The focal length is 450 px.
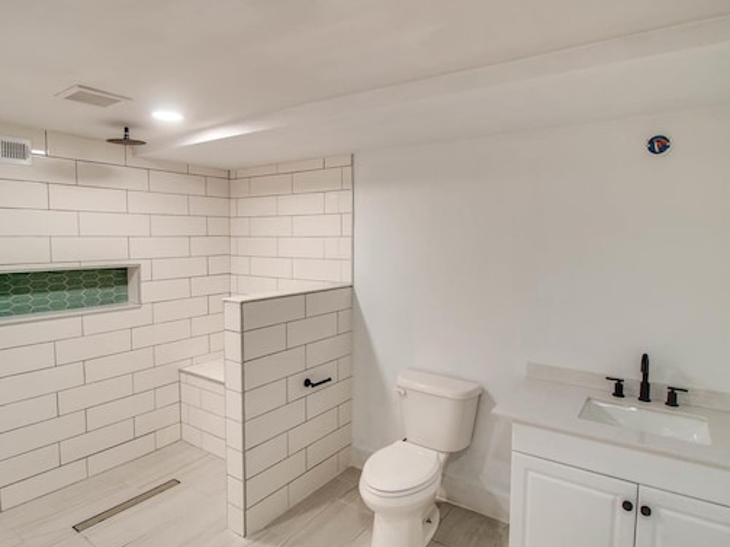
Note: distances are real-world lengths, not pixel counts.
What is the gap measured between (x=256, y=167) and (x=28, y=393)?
6.81 ft

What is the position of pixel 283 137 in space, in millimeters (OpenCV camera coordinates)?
(-443, -735, 2449)

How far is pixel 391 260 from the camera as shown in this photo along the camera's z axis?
284 cm

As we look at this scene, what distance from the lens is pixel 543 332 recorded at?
236 cm

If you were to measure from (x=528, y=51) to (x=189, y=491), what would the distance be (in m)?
2.88

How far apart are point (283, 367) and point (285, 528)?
2.81ft

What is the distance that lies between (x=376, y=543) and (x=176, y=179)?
2.67 m

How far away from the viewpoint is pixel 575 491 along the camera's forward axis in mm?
1806

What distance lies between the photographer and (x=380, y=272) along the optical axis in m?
2.89

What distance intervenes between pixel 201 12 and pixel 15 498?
9.10 feet

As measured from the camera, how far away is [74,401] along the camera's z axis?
271 cm

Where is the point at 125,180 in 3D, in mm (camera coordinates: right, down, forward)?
(-1582, -611, 2946)

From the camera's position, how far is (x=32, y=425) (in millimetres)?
2526

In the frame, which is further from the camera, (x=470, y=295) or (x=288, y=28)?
(x=470, y=295)

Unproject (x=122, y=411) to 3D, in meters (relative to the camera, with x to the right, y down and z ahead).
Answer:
(-1.62, 0.92, 2.96)

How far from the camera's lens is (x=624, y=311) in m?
2.17

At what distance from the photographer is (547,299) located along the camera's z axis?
92.3 inches

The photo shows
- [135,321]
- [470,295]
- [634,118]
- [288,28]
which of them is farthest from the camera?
[135,321]

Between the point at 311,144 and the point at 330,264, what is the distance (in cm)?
84

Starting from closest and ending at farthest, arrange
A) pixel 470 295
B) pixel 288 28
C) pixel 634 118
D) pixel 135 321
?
pixel 288 28 < pixel 634 118 < pixel 470 295 < pixel 135 321

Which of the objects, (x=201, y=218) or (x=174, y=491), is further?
(x=201, y=218)

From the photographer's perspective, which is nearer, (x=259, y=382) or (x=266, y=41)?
(x=266, y=41)

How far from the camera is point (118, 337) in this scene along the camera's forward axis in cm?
292
